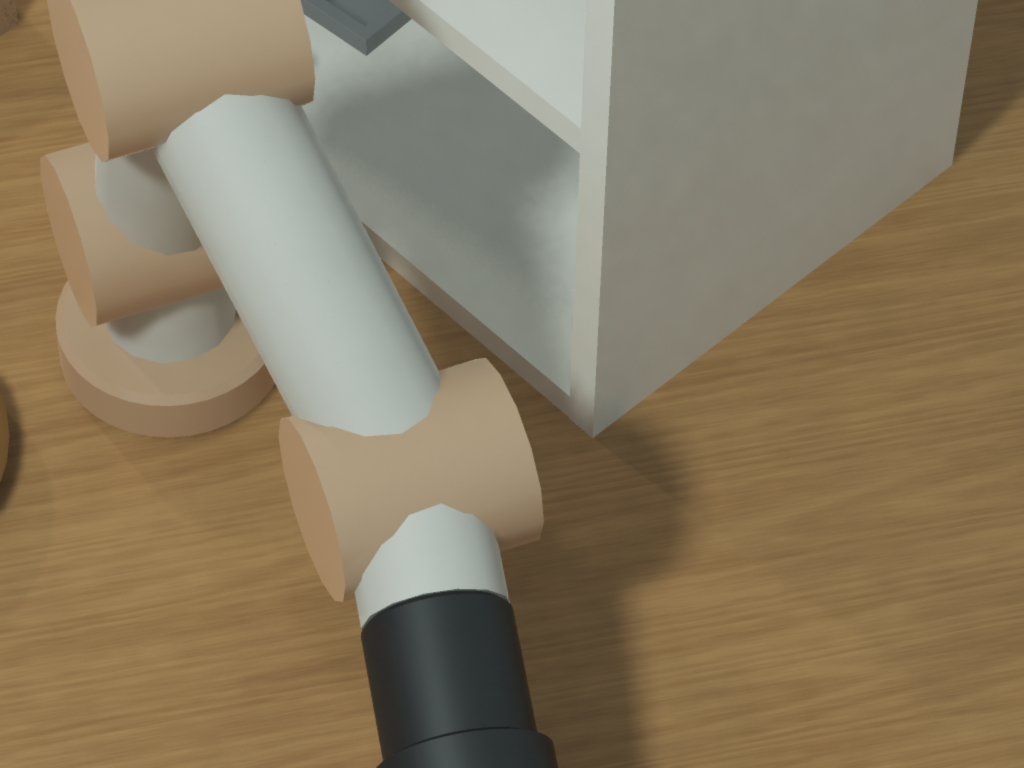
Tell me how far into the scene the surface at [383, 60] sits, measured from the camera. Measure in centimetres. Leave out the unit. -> 217
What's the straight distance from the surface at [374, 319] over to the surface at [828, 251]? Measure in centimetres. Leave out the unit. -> 40
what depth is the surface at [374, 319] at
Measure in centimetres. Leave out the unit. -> 179
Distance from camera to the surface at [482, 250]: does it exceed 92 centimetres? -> yes
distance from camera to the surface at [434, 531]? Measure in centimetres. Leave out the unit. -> 178
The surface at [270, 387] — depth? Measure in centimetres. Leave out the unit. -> 204
